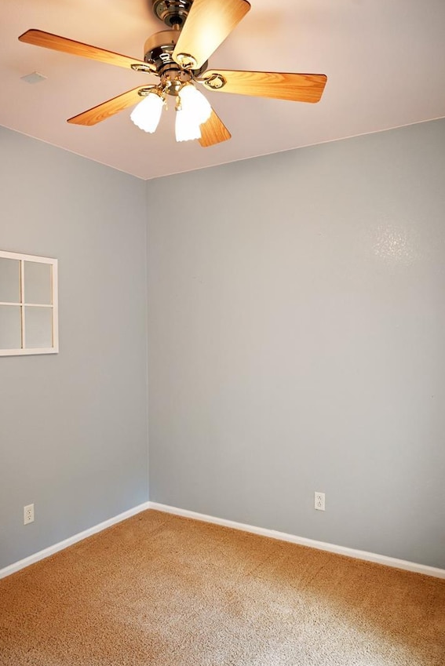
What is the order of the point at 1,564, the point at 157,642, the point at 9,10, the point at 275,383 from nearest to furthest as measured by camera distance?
the point at 9,10 → the point at 157,642 → the point at 1,564 → the point at 275,383

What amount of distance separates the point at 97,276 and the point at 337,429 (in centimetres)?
189

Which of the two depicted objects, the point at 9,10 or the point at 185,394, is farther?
the point at 185,394

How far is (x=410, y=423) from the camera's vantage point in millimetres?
2789

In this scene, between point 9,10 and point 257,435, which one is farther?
point 257,435

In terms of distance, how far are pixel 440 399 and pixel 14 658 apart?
2.41 meters

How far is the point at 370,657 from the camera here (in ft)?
6.70

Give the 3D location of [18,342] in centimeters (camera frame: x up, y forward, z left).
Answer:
(-6, 284, 118)

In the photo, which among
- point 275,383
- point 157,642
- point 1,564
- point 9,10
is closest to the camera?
point 9,10

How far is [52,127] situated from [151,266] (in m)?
1.26

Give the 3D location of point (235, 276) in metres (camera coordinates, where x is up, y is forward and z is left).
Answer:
(0.39, 3.42, -0.09)

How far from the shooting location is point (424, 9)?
5.97 ft

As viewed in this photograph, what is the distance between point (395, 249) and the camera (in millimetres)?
2842

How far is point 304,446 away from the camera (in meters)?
3.15

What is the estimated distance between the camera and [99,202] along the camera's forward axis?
11.2ft

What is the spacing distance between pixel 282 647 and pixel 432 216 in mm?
2300

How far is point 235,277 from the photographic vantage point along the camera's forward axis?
11.2 feet

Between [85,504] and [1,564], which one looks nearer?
[1,564]

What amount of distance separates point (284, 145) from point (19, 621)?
3.00 meters

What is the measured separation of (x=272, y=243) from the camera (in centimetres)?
327

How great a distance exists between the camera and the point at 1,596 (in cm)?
252

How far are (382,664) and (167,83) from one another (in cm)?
245

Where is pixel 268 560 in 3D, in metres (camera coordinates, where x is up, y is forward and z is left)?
(-1.38, 2.93, -0.28)
